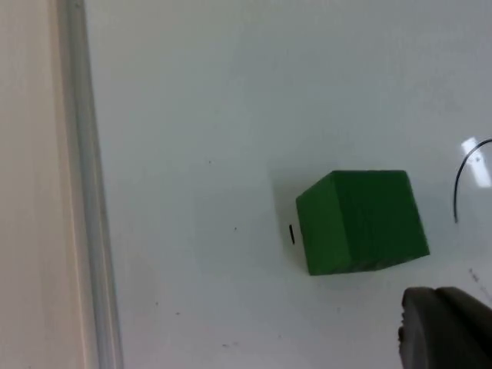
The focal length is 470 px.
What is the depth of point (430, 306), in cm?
10.5
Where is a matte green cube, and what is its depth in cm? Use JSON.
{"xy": [359, 219], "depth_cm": 24.4}
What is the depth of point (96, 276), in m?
0.245
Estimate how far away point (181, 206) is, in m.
0.273
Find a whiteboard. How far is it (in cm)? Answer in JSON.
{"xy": [233, 101], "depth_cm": 31.0}
